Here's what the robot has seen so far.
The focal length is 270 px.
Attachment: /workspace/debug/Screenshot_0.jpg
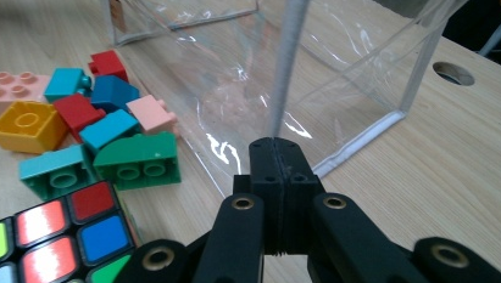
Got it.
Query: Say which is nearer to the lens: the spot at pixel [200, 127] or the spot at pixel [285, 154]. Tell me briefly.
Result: The spot at pixel [285, 154], I think.
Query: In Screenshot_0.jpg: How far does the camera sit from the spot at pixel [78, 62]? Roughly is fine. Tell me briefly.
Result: Approximately 26 cm.
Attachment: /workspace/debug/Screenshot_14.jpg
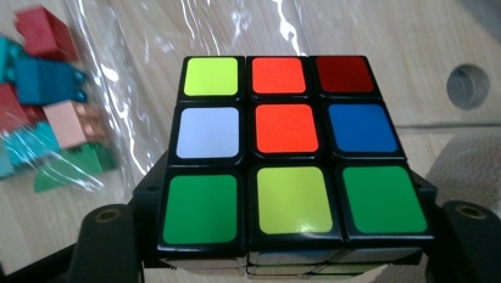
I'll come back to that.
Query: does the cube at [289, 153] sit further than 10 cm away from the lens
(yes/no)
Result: no
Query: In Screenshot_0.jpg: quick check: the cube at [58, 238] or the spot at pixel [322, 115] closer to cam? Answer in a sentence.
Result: It looks like the cube at [58, 238] is nearer.
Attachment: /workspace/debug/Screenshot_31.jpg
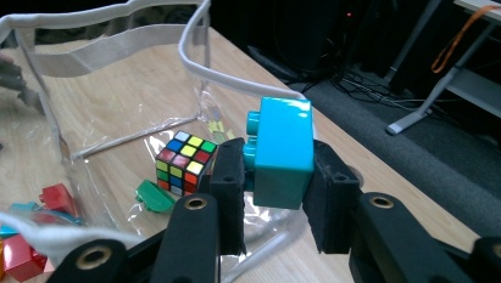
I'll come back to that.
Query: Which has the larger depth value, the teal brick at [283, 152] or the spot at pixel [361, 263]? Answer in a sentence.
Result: The teal brick at [283, 152], it's more distant.
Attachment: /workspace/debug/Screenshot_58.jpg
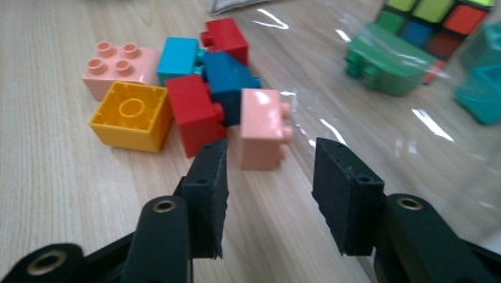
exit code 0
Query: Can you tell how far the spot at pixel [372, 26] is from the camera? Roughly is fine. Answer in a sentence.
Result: It's roughly 17 cm from the lens.
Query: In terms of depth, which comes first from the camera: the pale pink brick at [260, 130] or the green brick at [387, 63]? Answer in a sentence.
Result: The pale pink brick is nearer.
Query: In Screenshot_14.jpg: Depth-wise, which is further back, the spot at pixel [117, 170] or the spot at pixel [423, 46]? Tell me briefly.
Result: Looks like the spot at pixel [423, 46].
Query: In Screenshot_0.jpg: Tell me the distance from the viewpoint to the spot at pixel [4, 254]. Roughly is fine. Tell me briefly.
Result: 9 cm or so.
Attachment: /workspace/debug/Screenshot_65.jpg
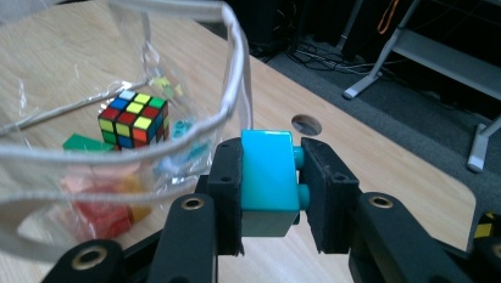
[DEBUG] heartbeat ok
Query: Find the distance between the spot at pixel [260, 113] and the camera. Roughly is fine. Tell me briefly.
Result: Depth: 42 cm.
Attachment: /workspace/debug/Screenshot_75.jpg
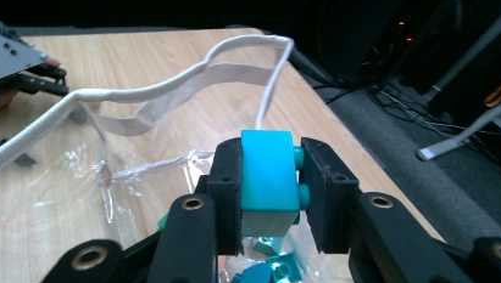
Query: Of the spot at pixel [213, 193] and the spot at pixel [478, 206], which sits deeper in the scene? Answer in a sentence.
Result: The spot at pixel [478, 206] is the more distant one.
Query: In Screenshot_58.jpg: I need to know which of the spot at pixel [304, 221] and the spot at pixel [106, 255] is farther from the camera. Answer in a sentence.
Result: The spot at pixel [304, 221] lies farther out.
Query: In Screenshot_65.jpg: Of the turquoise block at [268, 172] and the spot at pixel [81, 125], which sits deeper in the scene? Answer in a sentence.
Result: The spot at pixel [81, 125] sits farther back.
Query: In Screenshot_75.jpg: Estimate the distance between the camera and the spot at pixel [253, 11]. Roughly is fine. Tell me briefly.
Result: About 151 cm.
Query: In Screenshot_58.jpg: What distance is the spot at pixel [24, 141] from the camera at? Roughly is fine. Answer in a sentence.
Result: The depth is 15 cm.
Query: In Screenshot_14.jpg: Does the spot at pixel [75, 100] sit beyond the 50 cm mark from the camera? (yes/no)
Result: no
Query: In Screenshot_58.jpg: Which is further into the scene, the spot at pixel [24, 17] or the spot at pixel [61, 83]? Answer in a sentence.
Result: It would be the spot at pixel [24, 17].
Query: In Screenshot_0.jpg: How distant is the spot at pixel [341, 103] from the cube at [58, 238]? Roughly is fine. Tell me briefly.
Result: Roughly 24 cm in a straight line.
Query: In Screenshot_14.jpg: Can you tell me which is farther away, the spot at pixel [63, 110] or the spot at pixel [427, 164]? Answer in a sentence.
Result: The spot at pixel [427, 164] is the more distant one.
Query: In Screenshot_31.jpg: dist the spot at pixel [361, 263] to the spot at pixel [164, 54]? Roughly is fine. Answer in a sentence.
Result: The distance is about 59 cm.
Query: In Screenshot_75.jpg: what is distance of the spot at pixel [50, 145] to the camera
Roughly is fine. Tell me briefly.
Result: Depth: 34 cm.
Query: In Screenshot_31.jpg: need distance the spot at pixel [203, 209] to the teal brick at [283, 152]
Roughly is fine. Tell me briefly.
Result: Close to 4 cm.
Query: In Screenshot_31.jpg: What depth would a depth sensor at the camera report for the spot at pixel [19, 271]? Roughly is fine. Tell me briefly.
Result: 23 cm.
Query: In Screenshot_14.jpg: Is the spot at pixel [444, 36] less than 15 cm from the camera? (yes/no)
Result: no
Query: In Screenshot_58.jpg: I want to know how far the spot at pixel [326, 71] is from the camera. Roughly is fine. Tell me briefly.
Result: 20 cm or so.
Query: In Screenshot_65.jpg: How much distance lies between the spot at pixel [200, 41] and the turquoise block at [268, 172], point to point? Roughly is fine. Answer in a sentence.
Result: That's roughly 52 cm.
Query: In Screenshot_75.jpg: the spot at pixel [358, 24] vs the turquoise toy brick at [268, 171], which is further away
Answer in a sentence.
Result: The spot at pixel [358, 24], it's more distant.
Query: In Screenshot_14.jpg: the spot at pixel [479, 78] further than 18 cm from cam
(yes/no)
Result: yes
